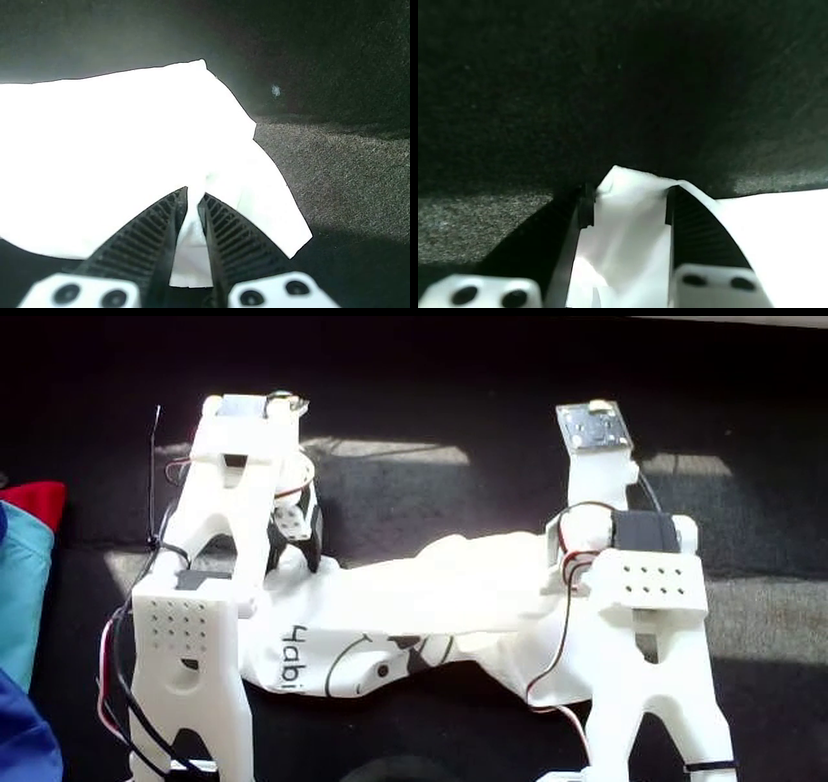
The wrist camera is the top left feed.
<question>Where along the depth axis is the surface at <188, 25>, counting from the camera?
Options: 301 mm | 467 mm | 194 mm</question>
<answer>194 mm</answer>
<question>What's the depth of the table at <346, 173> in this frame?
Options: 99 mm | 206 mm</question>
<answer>206 mm</answer>
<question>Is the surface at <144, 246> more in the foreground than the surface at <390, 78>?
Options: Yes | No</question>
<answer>Yes</answer>
